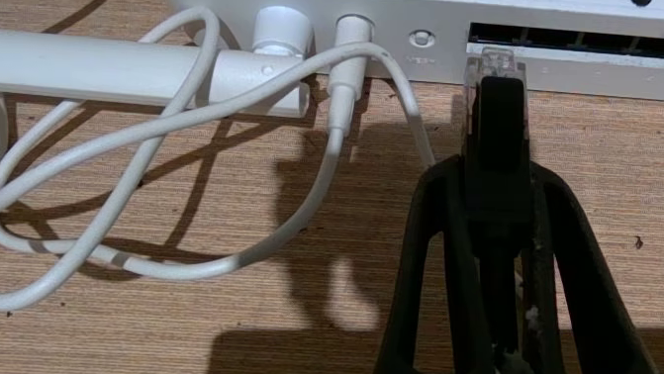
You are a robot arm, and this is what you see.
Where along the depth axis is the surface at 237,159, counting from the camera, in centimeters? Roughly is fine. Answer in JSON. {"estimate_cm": 17}
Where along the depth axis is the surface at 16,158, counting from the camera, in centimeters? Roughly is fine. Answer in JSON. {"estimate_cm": 17}
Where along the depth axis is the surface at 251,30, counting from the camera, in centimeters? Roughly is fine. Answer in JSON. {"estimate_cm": 16}
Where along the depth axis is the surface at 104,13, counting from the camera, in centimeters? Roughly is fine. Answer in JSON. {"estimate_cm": 19}
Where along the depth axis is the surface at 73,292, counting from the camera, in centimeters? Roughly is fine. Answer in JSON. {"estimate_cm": 16}
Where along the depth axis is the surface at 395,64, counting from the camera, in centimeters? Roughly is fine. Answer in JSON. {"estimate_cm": 15}
